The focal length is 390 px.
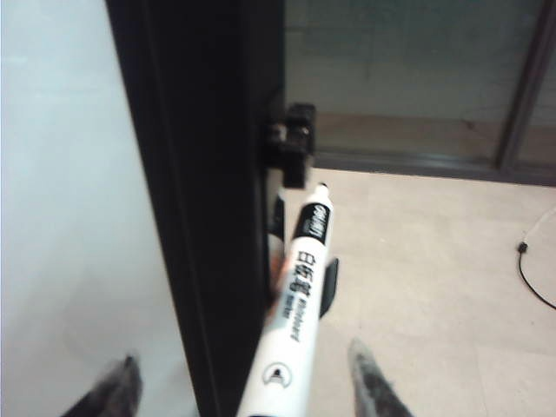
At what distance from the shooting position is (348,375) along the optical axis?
1032 millimetres

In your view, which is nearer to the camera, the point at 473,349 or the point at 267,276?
the point at 267,276

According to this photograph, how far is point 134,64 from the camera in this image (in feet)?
0.283

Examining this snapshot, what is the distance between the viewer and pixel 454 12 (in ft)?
4.720

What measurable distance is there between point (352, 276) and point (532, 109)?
1.010 meters

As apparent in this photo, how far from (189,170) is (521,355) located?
1.255 m

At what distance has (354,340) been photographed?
111.9 cm

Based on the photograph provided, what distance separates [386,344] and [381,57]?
3.583 ft

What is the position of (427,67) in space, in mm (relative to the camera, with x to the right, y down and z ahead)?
(572, -553, 1568)

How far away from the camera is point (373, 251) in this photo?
1423 mm

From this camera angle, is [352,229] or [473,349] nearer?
[473,349]

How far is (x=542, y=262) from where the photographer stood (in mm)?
1380

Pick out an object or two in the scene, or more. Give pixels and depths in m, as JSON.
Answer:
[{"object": "pen", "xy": [296, 313], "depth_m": 0.109}, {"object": "small black holder", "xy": [329, 287], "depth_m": 0.135}]

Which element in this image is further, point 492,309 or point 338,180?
point 338,180

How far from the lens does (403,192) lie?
1.756 meters

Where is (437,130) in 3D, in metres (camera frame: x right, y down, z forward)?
(0.670, -0.332, 1.719)

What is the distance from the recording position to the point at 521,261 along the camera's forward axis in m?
1.384

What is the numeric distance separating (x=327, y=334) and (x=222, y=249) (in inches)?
43.18
